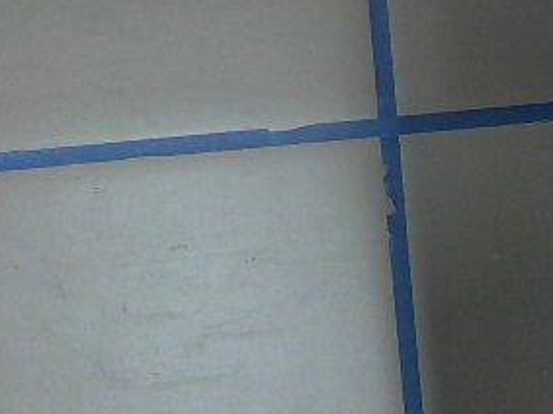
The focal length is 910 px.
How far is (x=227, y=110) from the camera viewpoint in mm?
484

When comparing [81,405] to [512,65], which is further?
[81,405]

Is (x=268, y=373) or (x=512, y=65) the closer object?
(x=512, y=65)

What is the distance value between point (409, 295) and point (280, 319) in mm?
71

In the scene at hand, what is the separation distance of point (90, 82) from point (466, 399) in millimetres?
265

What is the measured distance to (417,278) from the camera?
49.0cm

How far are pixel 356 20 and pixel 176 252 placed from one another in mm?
158

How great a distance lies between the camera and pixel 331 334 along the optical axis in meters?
0.498

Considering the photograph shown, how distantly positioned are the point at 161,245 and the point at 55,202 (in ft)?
0.204

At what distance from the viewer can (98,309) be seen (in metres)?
0.507

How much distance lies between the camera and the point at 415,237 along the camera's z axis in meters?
0.486

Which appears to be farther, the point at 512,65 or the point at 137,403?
the point at 137,403

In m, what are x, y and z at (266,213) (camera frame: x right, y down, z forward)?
(-0.005, 0.003, 0.491)

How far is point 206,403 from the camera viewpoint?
51.0cm

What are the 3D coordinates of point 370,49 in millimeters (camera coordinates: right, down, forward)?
(50, -83, 473)

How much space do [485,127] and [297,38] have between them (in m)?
0.110

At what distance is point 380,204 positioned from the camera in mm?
485

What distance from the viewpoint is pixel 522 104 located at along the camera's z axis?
1.545 feet

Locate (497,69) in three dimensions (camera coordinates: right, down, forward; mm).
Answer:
(116, -72, 469)

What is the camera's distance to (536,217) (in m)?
0.480
